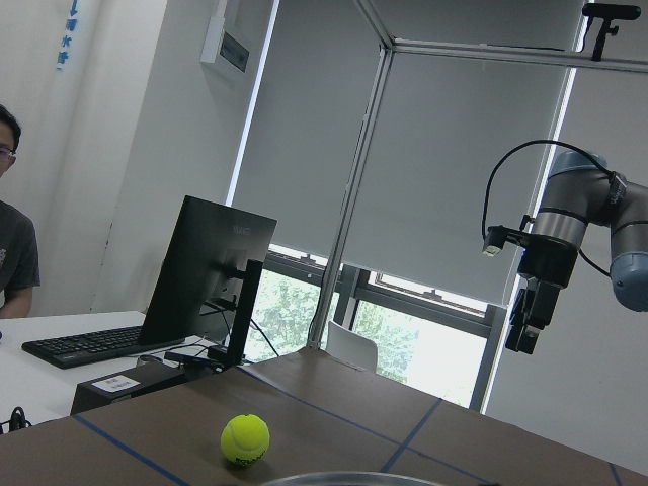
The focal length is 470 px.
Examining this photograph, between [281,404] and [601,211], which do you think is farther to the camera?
[281,404]

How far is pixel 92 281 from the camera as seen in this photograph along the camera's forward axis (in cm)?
217.8

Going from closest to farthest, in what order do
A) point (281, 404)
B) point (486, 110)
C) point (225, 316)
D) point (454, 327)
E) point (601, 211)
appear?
point (601, 211), point (281, 404), point (225, 316), point (486, 110), point (454, 327)

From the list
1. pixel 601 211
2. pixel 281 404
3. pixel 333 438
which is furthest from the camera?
pixel 281 404

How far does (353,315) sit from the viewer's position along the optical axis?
283.5cm

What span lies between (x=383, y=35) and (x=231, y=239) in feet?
2.28

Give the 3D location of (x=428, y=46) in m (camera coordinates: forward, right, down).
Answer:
(1.305, 0.291, -0.553)

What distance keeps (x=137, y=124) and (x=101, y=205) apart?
412 millimetres

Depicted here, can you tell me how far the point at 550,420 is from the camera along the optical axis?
2117 mm

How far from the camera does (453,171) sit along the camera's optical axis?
98.35 inches

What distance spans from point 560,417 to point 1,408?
2.13 m

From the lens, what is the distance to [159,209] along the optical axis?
2.42m

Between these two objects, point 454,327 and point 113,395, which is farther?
point 454,327

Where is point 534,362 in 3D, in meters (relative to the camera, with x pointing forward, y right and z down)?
(2.174, 0.972, 0.547)

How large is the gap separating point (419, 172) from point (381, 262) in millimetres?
536

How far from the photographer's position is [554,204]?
666mm

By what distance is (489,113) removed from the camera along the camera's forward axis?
2453mm

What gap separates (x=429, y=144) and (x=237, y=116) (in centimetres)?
115.1

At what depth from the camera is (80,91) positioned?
89.56 inches

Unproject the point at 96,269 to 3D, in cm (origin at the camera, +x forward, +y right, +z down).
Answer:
(217.7, -105.4, 11.6)

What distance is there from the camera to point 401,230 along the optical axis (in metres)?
2.58

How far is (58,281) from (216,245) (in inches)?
61.16

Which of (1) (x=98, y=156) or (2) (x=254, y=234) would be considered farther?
(1) (x=98, y=156)
